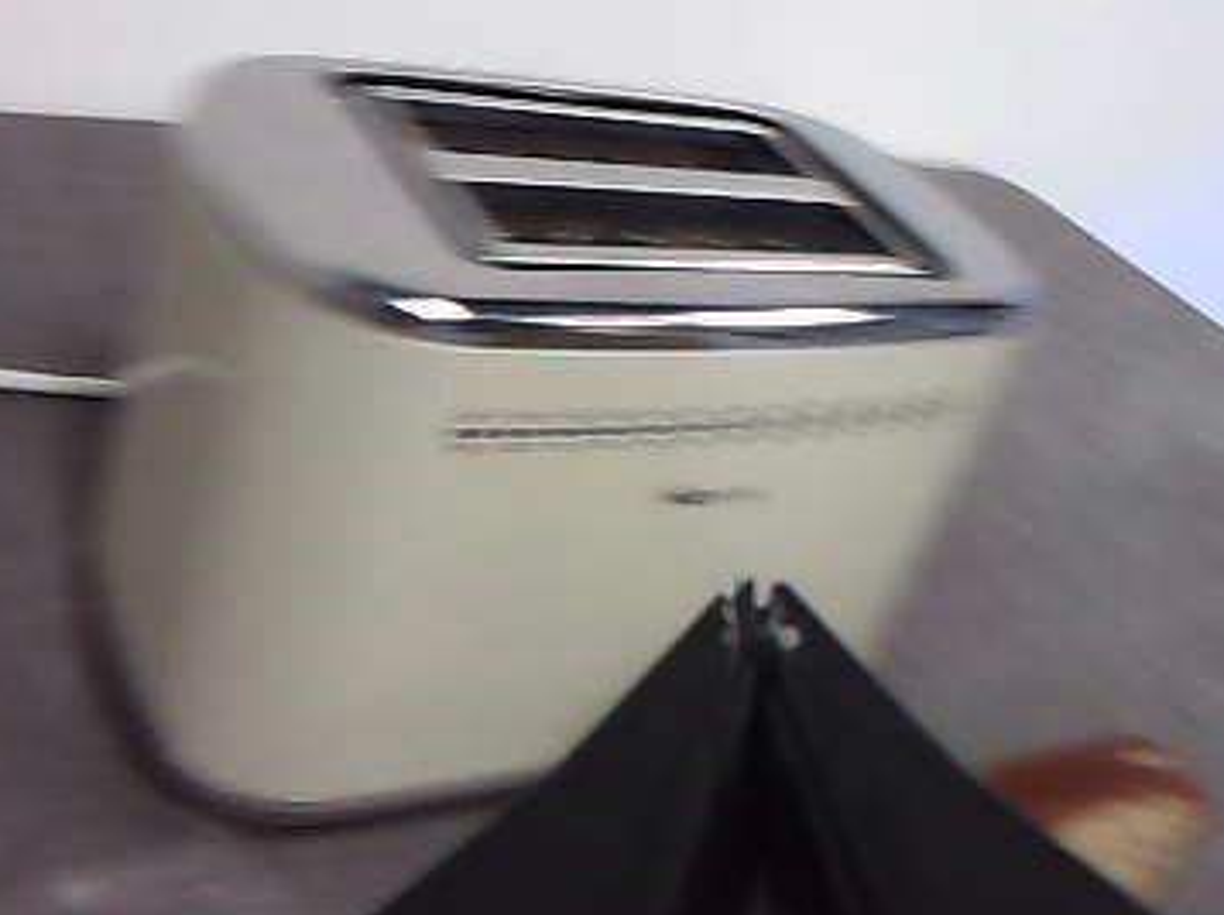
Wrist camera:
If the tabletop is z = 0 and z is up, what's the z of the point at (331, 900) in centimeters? 0.0 centimetres
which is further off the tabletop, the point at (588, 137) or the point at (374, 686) the point at (588, 137)
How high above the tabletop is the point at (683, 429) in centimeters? 14.7 centimetres
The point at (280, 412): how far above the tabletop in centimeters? 13.8 centimetres
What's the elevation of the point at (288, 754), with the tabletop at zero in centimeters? 3.9 centimetres
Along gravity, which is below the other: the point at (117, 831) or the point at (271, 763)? the point at (117, 831)
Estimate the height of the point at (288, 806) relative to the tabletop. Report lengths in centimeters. 2.1 centimetres
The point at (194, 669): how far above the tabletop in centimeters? 5.2 centimetres
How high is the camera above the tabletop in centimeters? 34.4 centimetres
